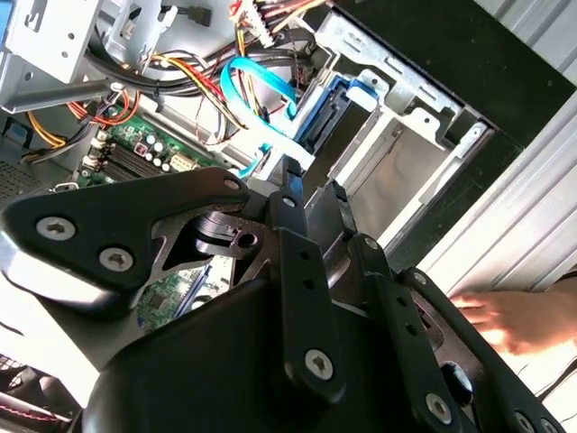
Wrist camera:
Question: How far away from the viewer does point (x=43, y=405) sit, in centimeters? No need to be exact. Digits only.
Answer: 30

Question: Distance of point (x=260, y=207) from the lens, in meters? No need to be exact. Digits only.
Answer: 0.12

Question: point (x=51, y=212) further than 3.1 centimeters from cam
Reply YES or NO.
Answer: YES

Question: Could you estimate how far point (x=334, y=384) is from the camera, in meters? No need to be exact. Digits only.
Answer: 0.06

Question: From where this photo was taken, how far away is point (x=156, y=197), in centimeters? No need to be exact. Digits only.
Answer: 9

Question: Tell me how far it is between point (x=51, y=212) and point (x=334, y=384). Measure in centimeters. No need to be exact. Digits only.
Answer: 6

